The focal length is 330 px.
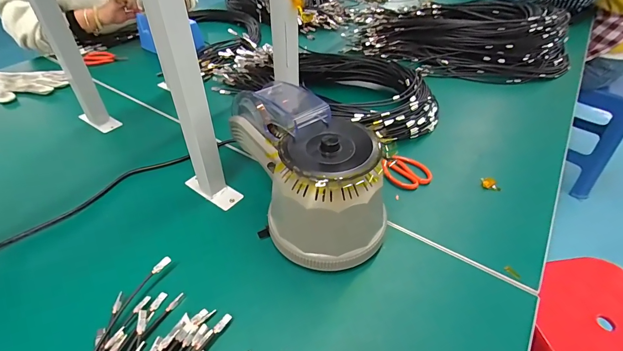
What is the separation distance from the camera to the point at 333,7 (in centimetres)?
115.8

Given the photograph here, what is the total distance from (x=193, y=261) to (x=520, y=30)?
35.66 inches

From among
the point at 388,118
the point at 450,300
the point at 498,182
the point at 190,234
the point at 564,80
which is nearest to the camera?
the point at 450,300

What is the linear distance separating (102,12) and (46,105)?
316 millimetres

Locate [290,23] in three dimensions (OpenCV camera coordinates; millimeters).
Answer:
(-32, -227, 499)

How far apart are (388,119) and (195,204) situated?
0.365 m

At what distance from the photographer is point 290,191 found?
1.246ft

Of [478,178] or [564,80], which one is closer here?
[478,178]

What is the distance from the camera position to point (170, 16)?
346mm

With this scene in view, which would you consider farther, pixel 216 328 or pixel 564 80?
pixel 564 80

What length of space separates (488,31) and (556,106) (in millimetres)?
275

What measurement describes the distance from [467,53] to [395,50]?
0.190 m

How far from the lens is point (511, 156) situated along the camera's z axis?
0.620 m

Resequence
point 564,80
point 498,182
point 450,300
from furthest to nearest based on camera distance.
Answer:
point 564,80
point 498,182
point 450,300

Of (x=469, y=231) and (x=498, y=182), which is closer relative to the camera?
(x=469, y=231)

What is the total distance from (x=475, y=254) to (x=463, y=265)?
0.030m

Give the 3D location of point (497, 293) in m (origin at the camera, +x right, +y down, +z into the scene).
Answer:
(0.234, 0.148, 0.419)

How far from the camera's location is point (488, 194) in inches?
20.92

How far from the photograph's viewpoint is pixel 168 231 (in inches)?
19.53

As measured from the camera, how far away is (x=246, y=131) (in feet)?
1.619

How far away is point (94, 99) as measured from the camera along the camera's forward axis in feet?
2.105

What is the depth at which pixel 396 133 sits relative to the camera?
628 millimetres

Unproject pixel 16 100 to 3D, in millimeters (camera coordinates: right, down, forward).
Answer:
(-671, -170, 758)
